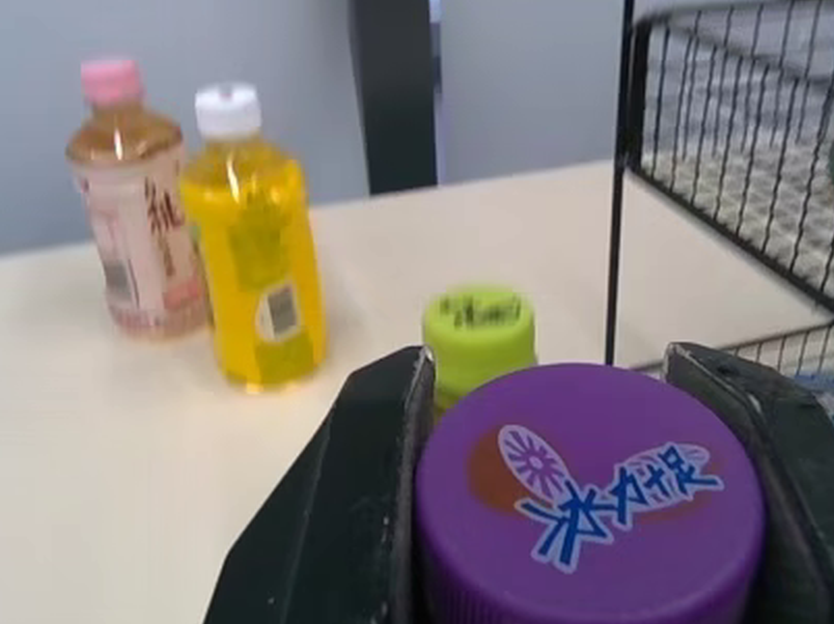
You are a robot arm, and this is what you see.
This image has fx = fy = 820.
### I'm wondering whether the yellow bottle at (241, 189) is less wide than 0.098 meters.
Yes.

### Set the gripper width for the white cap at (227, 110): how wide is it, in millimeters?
28 millimeters.

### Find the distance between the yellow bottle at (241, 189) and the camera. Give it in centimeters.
37.7 centimeters.

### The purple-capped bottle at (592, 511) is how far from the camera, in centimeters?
6.7 centimeters.

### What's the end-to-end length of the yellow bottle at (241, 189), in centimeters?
15.2 centimeters.

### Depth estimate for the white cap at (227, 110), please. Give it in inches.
14.5 inches.

